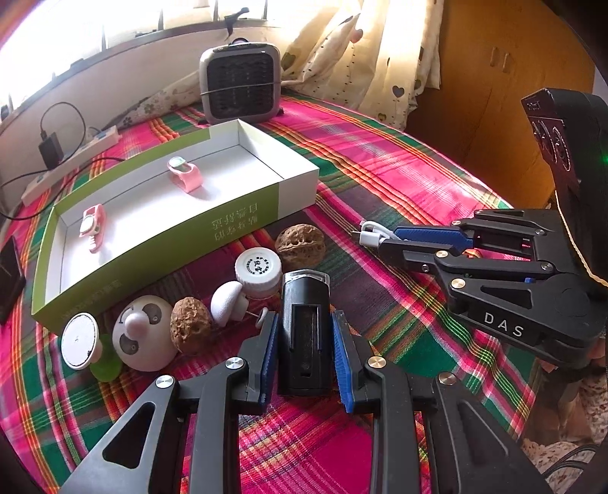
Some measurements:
estimated depth of the spot at pixel <433, 321> (millimeters): 134
the open box at <243, 212> depth (millimeters): 149
straight-line distance the open box at <243, 212> to the spot at pixel <339, 229> (millimeters): 75
